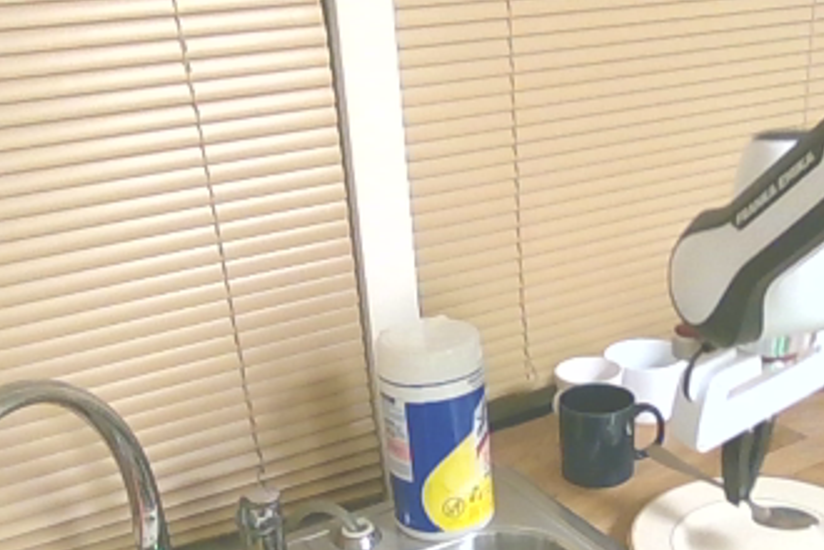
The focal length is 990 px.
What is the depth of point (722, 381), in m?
0.817
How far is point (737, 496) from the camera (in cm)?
93.7
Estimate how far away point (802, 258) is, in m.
0.627
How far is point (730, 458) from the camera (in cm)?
92.0
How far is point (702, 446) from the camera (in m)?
0.837
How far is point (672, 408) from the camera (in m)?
0.842
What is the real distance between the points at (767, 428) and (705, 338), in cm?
23.1
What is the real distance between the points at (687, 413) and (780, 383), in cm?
10.8
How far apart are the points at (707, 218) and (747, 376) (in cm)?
18.9
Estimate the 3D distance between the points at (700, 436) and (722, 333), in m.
0.152
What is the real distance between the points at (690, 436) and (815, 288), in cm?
18.8
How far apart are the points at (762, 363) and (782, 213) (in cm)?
24.9
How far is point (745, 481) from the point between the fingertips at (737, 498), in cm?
3.4
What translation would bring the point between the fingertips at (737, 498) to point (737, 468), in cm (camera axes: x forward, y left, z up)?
-3.1, 0.9, 3.1
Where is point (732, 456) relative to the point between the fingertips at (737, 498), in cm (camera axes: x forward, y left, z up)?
-3.4, 1.4, 4.3
